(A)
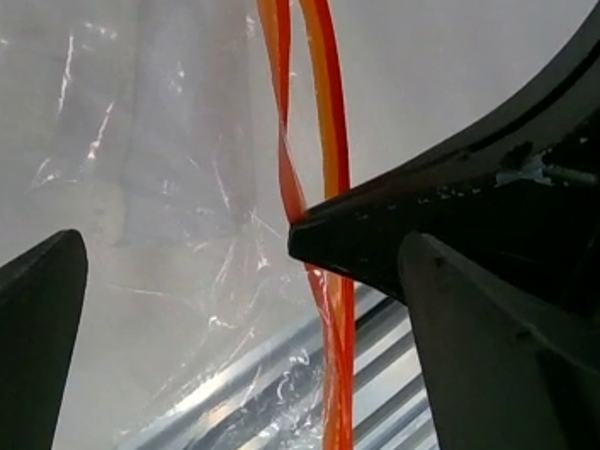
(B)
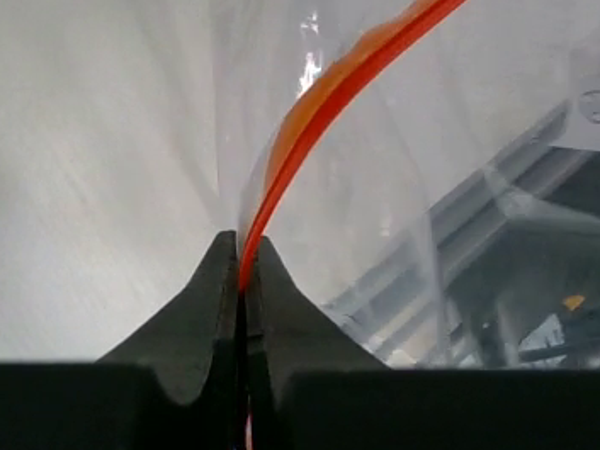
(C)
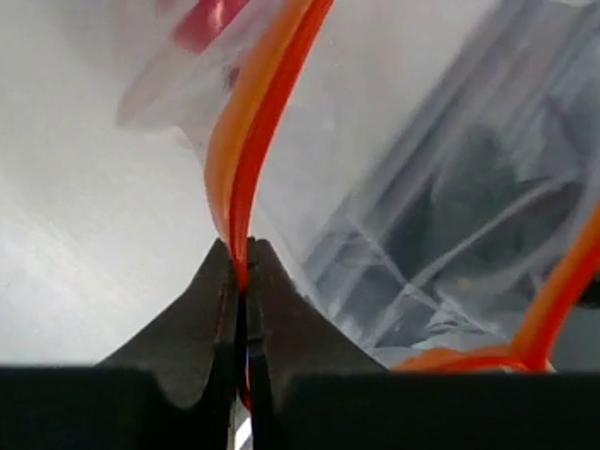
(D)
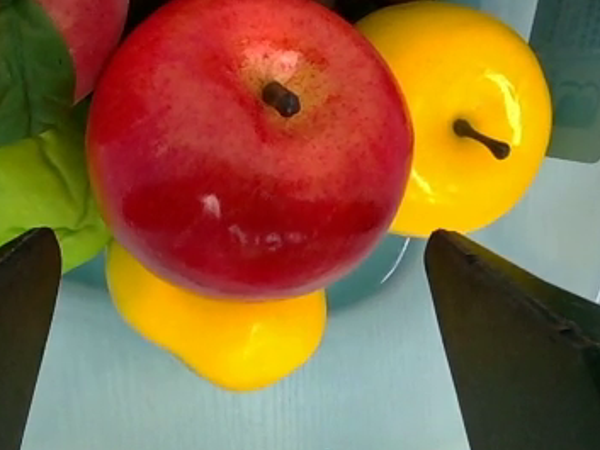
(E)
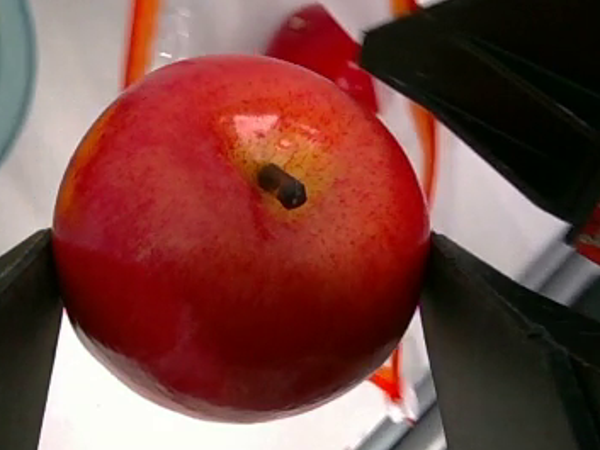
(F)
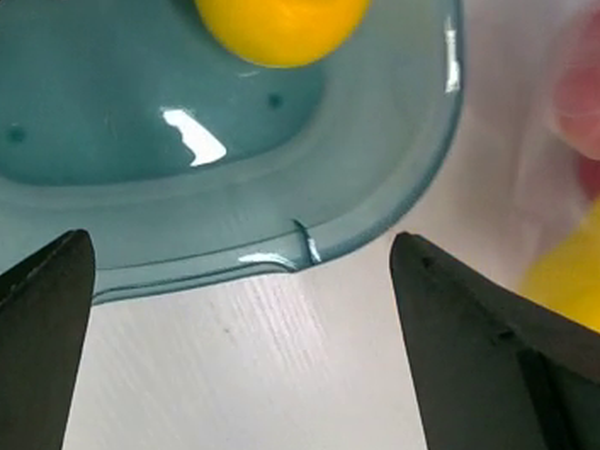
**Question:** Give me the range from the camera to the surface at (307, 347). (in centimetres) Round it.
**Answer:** About 37 cm.

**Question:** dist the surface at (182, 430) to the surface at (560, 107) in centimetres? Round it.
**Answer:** About 25 cm.

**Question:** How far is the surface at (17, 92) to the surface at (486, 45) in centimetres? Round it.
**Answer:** About 25 cm.

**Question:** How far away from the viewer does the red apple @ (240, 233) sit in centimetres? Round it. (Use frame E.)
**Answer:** About 11 cm.

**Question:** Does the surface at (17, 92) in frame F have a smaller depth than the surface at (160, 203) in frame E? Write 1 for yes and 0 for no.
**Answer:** 0

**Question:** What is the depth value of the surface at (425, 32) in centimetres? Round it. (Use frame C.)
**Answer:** About 53 cm.

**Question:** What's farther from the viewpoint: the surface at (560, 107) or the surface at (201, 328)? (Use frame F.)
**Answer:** The surface at (201, 328).

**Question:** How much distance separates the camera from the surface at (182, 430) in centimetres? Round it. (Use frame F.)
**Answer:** About 36 cm.

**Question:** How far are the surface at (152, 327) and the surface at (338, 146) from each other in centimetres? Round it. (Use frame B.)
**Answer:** About 34 cm.

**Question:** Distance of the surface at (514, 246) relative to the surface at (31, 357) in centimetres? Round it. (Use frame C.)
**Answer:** About 32 cm.

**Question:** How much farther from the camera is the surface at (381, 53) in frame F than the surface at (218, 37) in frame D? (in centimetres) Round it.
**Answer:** 16 cm.

